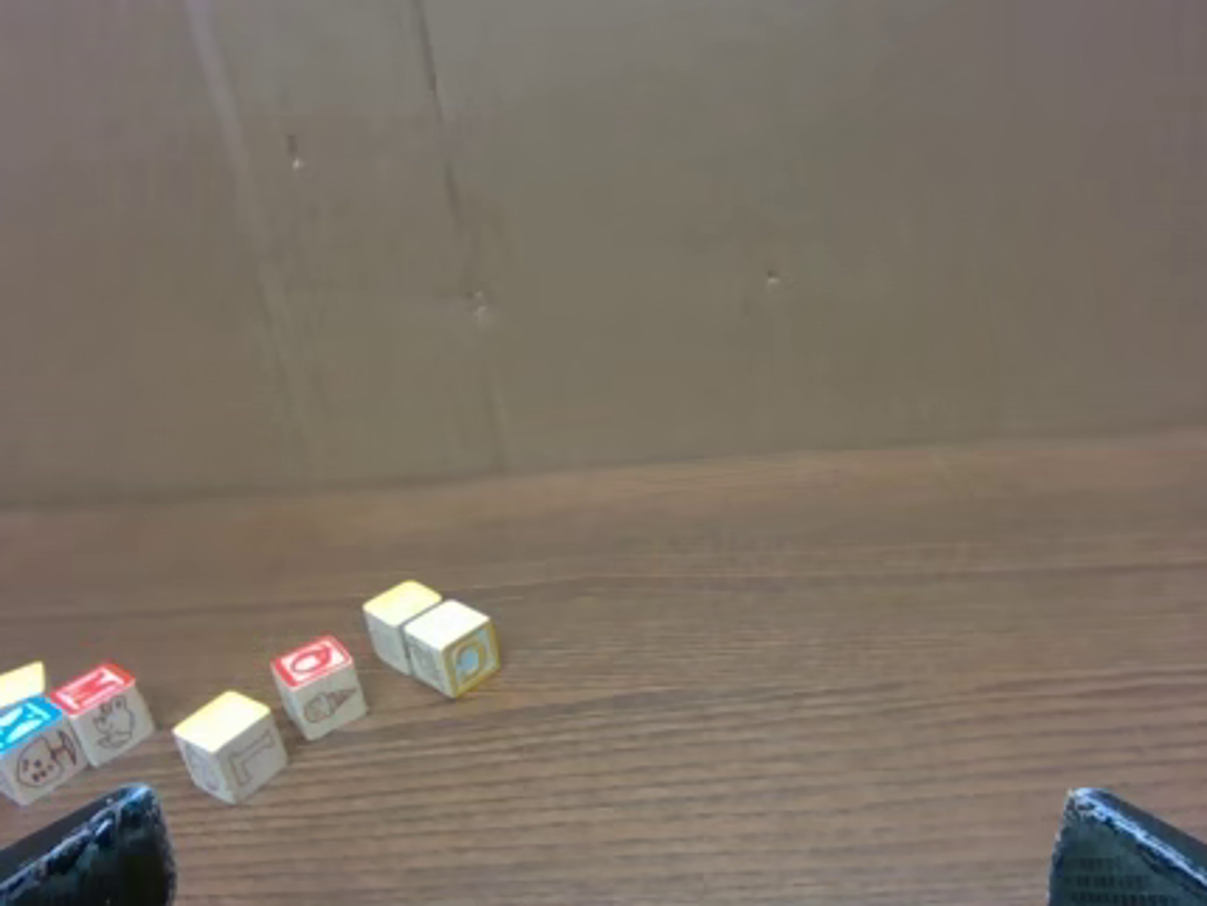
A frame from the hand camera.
Which direction, right or left in the image, do you nudge the yellow block at <9, 687> to move it farther from the pale block at <229, 741>?
[a] right
[b] left
-> b
If you sort the pale block at <229, 741> and the yellow block at <9, 687> by x ascending, which is at index 0, the pale block at <229, 741> or the yellow block at <9, 687>?
[a] the yellow block
[b] the pale block
-> a
